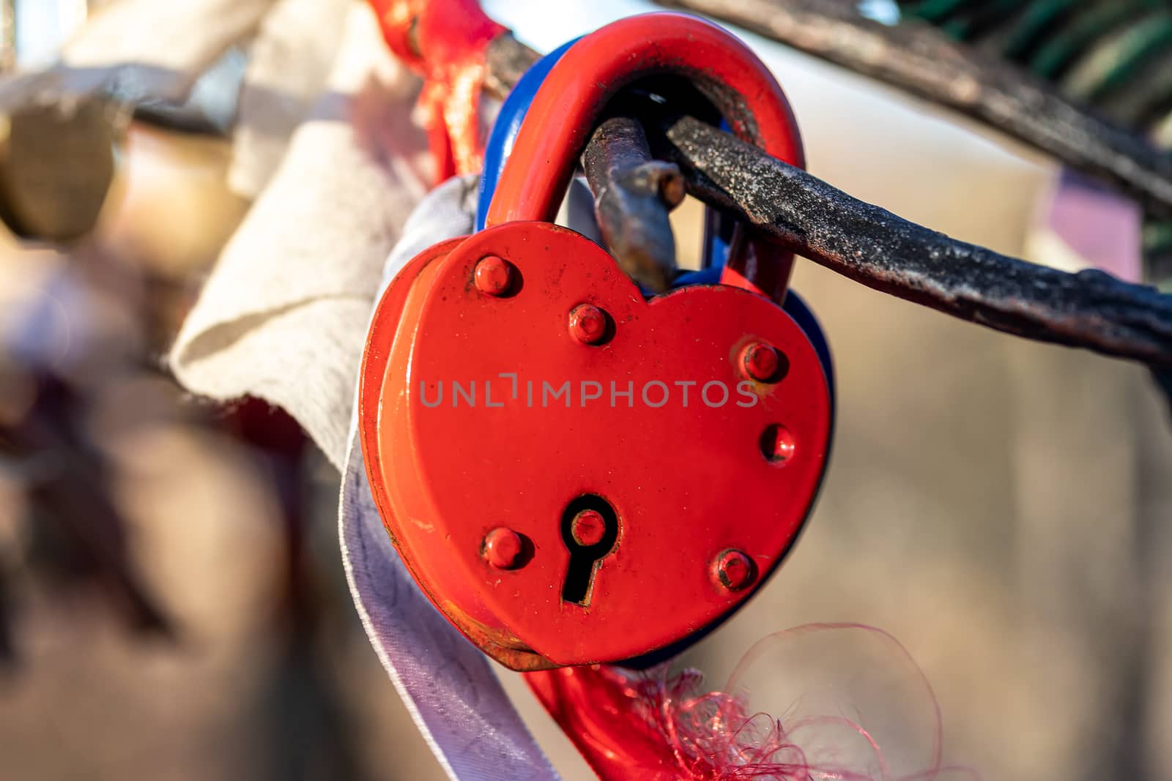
**Could you estimate how far the red heart-shaped padlock near (x=595, y=398) is from the camera? I need it in mm.**
around 130 mm

**Set the gripper width for the red heart-shaped padlock near (x=595, y=398): how wide is it? I need it in mm.**
around 60 mm

**Planning a pinch grasp on the padlock shackle near (x=614, y=72): how wide is it? I need it in mm.**
around 38 mm

**The keyhole: how wide? I need it in mm.**
around 7 mm

